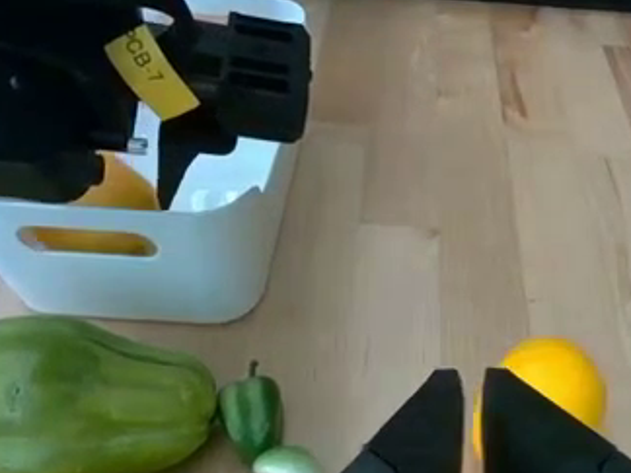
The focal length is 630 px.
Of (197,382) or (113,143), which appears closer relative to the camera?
(113,143)

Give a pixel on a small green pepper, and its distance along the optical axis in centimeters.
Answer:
(252,413), 26.0 centimeters

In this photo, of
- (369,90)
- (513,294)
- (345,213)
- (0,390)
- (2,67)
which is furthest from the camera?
(369,90)

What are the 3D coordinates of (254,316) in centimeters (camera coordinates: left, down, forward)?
(3.0, 4.1, 32.5)

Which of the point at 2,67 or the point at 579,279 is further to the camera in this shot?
the point at 579,279

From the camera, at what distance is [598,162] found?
0.403m

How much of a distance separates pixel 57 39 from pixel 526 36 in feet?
1.412

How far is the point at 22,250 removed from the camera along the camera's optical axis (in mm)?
293

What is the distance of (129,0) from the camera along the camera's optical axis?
0.204 metres

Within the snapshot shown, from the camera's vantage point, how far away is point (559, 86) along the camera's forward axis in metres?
0.469

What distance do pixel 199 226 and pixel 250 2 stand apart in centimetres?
18.4

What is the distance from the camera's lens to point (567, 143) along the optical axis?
16.47 inches

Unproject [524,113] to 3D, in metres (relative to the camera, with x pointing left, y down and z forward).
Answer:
(-0.151, -0.089, 0.445)

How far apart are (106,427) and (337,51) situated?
36.1 centimetres

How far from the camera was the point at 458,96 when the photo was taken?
0.464 m

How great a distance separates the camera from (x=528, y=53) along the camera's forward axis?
0.506 metres

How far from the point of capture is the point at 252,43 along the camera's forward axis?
0.807 ft

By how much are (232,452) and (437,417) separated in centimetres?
20.8
